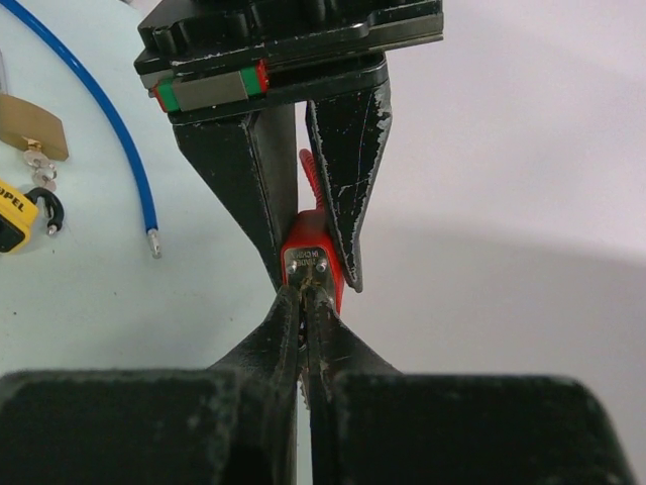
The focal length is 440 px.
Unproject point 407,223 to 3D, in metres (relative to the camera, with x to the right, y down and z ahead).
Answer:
(0.132, -0.029, 0.692)

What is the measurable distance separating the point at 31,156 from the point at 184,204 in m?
0.200

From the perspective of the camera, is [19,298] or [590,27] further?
[590,27]

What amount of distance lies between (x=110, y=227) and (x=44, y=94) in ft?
0.500

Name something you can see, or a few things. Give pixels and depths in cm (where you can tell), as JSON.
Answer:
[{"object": "brass padlock", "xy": [30, 123], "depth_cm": 36.0}, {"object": "blue cable", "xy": [111, 111]}, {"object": "thin toothed key", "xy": [305, 390]}]

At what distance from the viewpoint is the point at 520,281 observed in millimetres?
669

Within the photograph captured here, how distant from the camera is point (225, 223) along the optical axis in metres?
0.603

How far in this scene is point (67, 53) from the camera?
0.469 m

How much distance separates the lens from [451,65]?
645mm

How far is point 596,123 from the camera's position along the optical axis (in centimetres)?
61.5

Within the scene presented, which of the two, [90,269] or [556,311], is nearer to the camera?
[90,269]

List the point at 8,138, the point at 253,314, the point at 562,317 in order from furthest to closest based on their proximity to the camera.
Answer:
the point at 562,317
the point at 253,314
the point at 8,138

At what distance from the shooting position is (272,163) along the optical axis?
0.429ft

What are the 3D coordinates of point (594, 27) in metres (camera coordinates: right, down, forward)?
(0.365, -0.289, 0.596)

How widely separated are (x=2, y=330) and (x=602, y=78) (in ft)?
2.400

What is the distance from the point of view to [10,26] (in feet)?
1.386

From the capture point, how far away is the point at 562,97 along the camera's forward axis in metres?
0.618

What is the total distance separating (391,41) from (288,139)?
0.144 ft
